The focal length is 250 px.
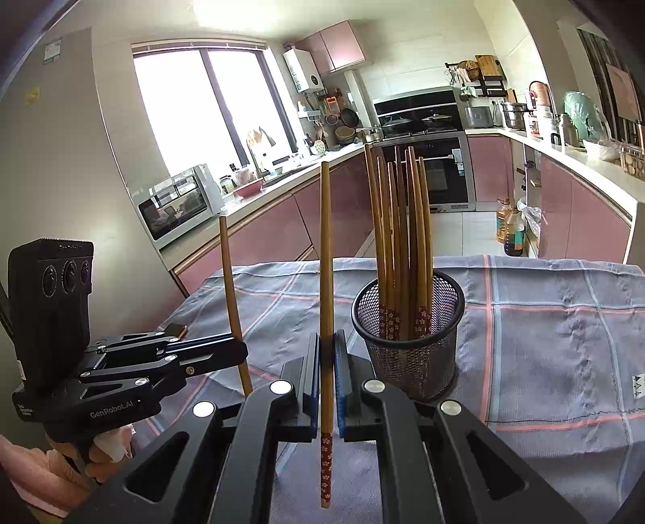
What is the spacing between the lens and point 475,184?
6.129ft

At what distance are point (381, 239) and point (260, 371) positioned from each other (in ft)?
0.73

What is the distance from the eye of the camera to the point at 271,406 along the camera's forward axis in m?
0.07

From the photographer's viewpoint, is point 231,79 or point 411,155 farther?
point 231,79

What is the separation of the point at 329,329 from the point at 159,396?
0.10m

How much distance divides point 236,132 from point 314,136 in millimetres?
883

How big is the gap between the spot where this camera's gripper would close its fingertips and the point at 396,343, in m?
0.05

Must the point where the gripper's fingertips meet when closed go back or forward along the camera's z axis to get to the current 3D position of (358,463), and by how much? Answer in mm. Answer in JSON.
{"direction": "forward", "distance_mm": 39}

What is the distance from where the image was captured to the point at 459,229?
185.6 cm

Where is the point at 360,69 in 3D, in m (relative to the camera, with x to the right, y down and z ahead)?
(0.429, -2.417, 2.064)

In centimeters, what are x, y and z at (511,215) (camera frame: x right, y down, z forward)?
(126.1, -42.9, 126.8)

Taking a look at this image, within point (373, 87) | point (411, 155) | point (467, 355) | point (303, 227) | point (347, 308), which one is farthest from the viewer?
point (373, 87)

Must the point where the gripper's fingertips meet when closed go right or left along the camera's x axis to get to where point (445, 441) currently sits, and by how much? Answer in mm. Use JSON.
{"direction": "right", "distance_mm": 33}

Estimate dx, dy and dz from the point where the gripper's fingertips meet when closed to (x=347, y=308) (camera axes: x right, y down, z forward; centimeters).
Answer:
(3.2, 0.6, 22.1)

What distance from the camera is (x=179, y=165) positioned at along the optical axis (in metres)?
1.29

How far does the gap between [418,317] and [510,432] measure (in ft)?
0.46

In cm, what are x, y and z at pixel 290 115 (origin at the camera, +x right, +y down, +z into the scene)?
(-33.6, -165.0, 209.1)

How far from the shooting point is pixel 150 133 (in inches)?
38.76

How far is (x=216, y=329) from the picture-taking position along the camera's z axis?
1.348ft

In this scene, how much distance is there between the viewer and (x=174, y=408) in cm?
27.1

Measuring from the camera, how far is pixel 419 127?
1982 millimetres

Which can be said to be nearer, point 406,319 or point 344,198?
point 406,319

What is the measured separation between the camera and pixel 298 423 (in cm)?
6.8

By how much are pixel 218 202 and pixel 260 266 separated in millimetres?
694

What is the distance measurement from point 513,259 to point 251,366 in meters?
0.41

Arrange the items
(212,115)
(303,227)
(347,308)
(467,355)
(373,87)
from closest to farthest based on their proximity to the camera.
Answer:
(467,355) → (347,308) → (303,227) → (212,115) → (373,87)

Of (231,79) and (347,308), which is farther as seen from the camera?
(231,79)
